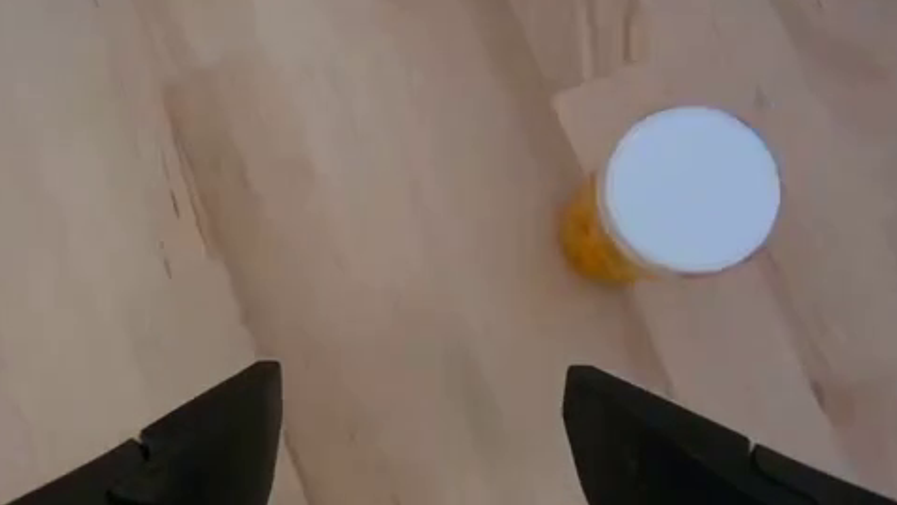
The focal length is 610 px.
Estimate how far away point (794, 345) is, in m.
0.226
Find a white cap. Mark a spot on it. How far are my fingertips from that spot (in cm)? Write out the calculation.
Where the fingertips would meet: at (436, 399), depth ≈ 11.0 cm
White cap: at (690, 189), depth ≈ 16.5 cm
Ahead = object depth - fingertip depth = 16.5 - 11.0 = 5.5 cm
Right of the fingertips ≈ 7.5 cm
Down from the fingertips ≈ -4.7 cm
Straight-line distance = sqrt(ahead^2 + right^2 + down^2) = sqrt(5.5^2 + 7.5^2 + (-4.7)^2) = 10.4 cm
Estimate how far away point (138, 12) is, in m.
0.252
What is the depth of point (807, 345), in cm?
22.6
